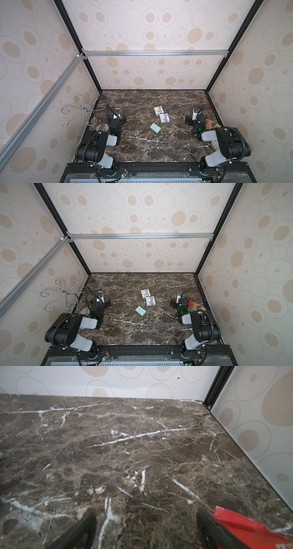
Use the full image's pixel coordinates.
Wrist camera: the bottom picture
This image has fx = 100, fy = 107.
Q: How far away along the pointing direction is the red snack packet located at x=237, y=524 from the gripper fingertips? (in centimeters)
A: 1cm
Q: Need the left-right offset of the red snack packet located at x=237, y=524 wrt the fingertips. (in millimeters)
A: 102mm to the right
